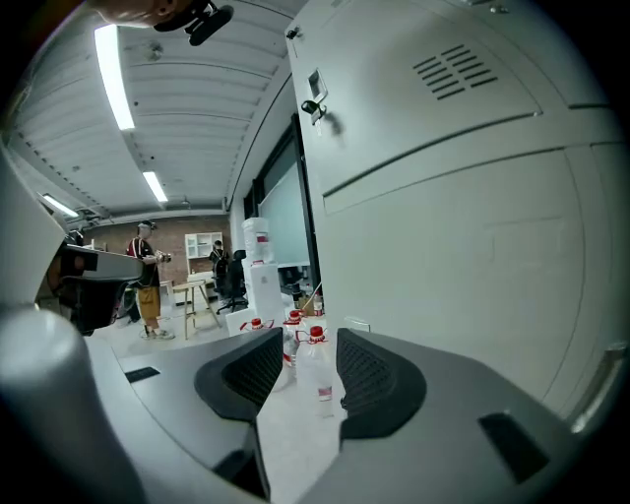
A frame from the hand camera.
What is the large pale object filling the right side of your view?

A metal cabinet

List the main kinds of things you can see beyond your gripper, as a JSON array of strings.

["metal cabinet", "plastic bottles", "people", "ceiling lights", "wooden stool", "office chair", "shelf"]

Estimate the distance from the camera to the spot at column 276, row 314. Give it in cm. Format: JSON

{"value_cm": 137.3}

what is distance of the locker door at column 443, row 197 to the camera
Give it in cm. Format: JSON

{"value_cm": 9.2}

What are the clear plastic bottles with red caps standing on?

The floor

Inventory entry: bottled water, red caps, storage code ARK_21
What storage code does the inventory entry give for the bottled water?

ARK_21

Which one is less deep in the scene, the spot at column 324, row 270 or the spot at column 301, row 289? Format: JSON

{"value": "spot at column 324, row 270"}

